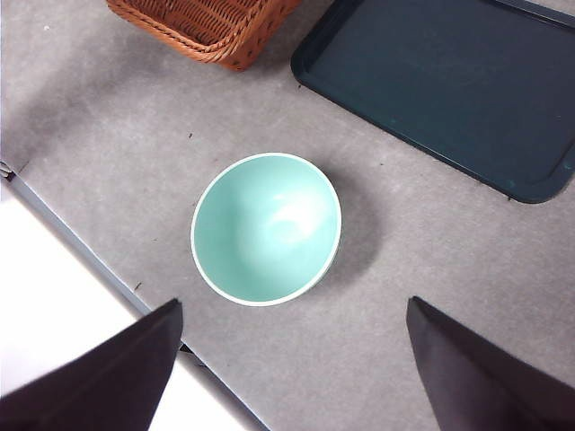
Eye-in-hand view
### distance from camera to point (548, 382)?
Approximately 7.6 centimetres.

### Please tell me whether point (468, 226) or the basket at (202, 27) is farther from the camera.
I think the basket at (202, 27).

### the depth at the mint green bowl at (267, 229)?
Somewhere near 35.9 centimetres.

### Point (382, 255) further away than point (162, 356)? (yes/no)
yes

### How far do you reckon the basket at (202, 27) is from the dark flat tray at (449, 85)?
About 27.3 centimetres.

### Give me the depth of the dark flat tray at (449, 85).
The dark flat tray at (449, 85) sits about 35.6 centimetres away.

